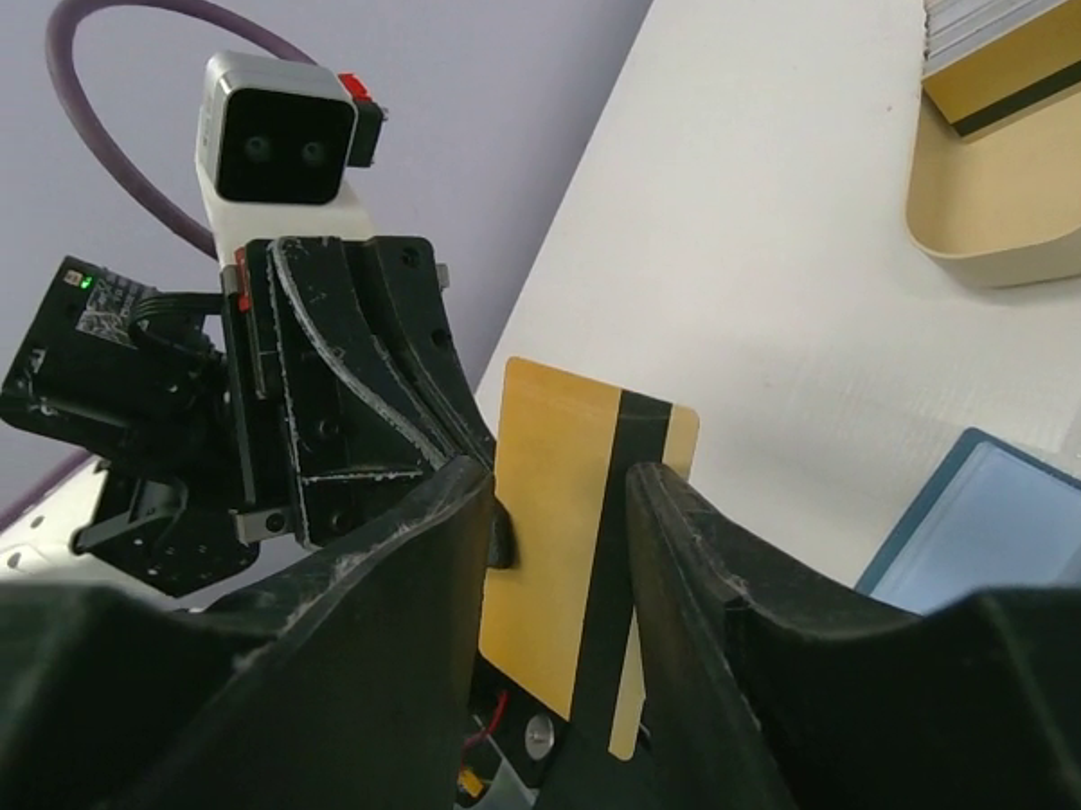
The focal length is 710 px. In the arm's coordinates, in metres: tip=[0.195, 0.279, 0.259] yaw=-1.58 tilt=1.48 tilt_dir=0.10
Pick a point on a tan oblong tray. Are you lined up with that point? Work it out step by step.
Tan oblong tray: at (1040, 198)
Going straight down, the gripper lands at: (562, 478)
Gap right in the image ~ 0.068 m
Gap up in the image ~ 0.204 m
Image right, in the arm's axes = (cos(yaw), sin(yaw)) = (cos(-1.58), sin(-1.58)) = (-0.009, -1.000)
Image up, in the arm's axes = (-sin(yaw), cos(yaw)) = (1.000, -0.009)
Move = gap right * image right + gap up * image up = 0.068 * (-0.009, -1.000) + 0.204 * (1.000, -0.009) = (0.203, -0.070) m
Goal = tip + move = (0.195, 0.279) + (0.203, -0.070) = (0.398, 0.209) m
Distance to move = sqrt(0.203**2 + (-0.070)**2) = 0.215 m
Lined up (within 0.02 m)? 0.215 >= 0.02, so no
